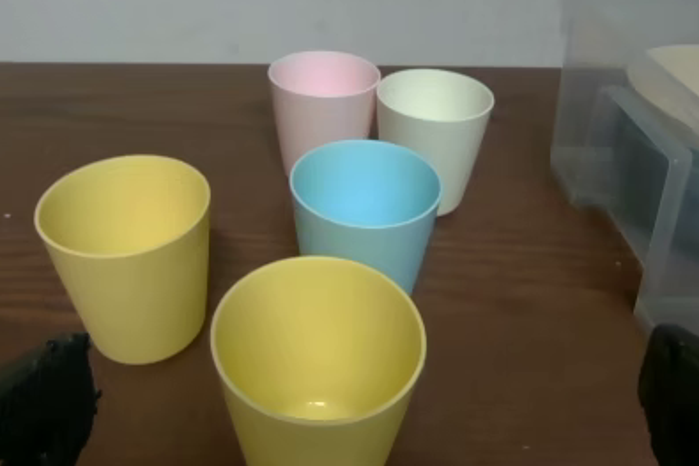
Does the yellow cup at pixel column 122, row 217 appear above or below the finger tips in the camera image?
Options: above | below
above

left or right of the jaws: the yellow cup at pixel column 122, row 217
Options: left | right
left

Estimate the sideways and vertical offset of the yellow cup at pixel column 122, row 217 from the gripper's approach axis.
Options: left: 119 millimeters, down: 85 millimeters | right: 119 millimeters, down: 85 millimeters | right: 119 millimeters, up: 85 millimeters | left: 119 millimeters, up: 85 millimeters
left: 119 millimeters, down: 85 millimeters

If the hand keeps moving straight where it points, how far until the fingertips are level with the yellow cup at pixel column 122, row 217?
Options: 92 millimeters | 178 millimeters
178 millimeters

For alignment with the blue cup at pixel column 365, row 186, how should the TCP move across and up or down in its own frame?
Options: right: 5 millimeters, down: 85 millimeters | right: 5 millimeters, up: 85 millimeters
right: 5 millimeters, down: 85 millimeters

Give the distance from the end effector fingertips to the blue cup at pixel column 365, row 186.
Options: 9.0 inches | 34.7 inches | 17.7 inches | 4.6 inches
9.0 inches

